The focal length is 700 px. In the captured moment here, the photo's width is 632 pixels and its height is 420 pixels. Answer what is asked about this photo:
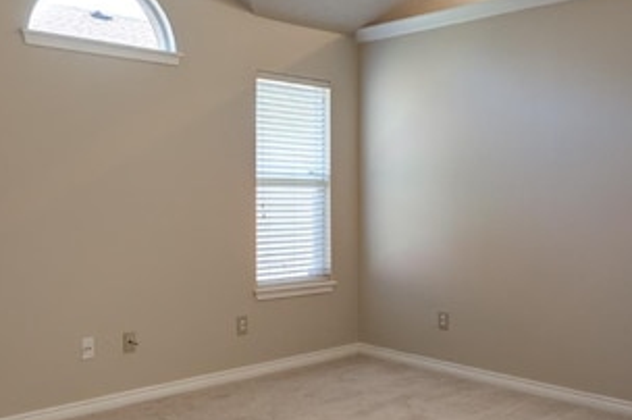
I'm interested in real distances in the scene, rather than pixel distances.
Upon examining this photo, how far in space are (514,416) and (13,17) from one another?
11.6 feet

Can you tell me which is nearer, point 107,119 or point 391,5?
point 107,119

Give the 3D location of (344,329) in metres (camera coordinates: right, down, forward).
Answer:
(0.23, 0.94, 5.54)

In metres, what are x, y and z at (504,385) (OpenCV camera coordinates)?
(1.25, 1.15, 4.59)

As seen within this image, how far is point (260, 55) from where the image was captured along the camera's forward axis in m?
4.94

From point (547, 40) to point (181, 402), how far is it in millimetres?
3188

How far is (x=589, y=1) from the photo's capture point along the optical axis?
411cm

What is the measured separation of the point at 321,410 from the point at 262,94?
2.23 meters

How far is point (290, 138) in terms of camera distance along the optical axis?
17.1ft

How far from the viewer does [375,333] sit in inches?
218

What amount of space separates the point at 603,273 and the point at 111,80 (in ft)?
10.3

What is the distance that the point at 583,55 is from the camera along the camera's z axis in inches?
163

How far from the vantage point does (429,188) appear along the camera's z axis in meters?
5.08

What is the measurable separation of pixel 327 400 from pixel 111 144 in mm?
2019

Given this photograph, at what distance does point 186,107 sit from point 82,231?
3.37 ft

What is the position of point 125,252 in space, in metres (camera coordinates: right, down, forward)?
(-1.14, 0.25, 4.32)

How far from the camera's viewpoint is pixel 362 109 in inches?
219

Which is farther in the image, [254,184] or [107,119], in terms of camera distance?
[254,184]

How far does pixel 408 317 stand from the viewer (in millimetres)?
5260

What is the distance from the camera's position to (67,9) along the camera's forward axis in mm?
4107

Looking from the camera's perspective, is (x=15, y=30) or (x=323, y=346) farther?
(x=323, y=346)
